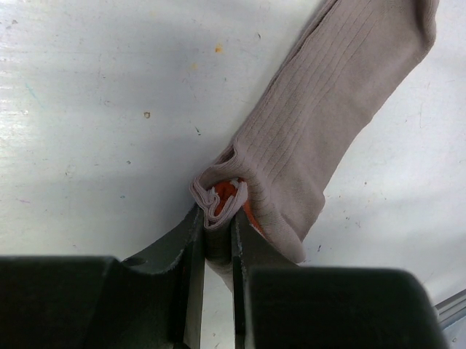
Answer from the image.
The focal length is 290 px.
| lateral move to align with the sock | 8 cm right |
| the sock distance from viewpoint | 16 cm |
